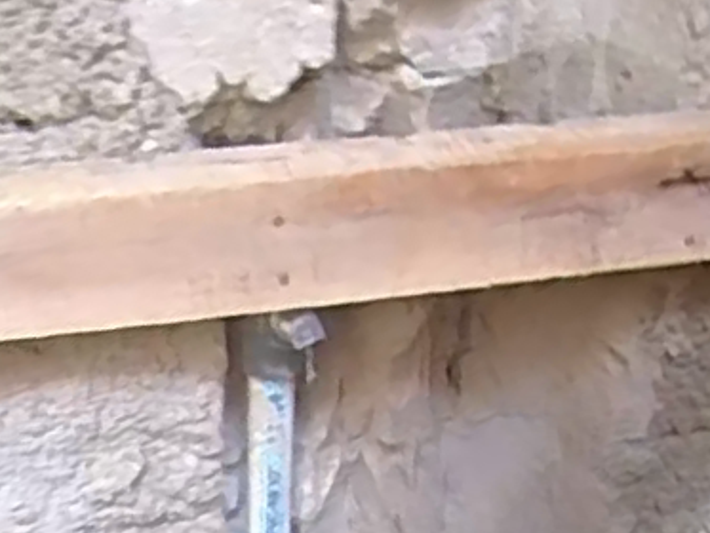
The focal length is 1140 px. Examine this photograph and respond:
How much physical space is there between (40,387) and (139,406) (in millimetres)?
45

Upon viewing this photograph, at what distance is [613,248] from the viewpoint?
1.630 feet

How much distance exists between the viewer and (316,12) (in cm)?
46.2

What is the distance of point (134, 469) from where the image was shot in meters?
0.52

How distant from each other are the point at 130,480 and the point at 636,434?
26.7cm

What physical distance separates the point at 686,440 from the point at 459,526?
0.14 metres

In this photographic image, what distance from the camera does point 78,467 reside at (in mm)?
513

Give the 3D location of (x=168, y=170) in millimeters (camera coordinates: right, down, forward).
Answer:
(-73, -37, 446)

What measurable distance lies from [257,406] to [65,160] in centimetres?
15.5

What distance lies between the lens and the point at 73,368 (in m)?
0.49

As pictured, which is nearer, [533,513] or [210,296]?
[210,296]

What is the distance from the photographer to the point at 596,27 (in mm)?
549

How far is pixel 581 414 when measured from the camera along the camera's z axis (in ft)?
2.03

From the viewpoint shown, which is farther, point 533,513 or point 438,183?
point 533,513

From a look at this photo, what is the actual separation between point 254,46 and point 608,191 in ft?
0.52

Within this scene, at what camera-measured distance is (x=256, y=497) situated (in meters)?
0.56

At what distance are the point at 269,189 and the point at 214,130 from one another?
0.222 feet

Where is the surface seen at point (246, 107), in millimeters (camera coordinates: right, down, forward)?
(-46, -67, 490)

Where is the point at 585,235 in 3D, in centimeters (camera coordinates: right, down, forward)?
(9.8, -1.3, 48.9)

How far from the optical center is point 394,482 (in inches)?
24.42
